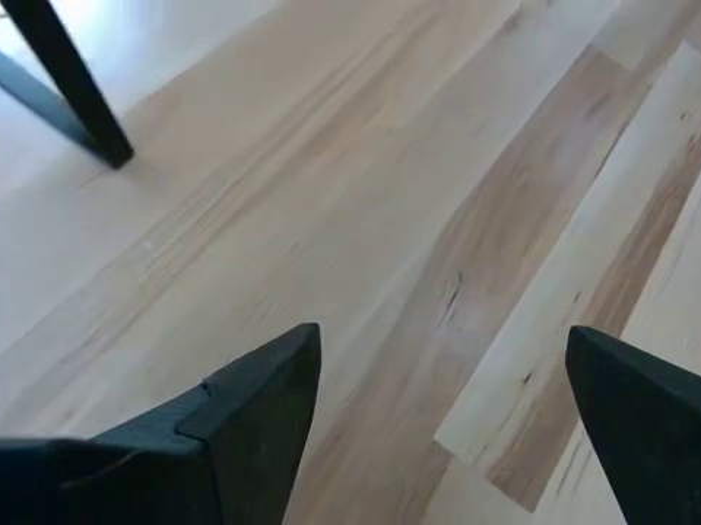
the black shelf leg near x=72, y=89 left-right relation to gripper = left
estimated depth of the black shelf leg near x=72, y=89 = 14.6 cm
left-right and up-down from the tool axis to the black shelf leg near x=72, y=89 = left by 11.6 cm; up by 5.8 cm
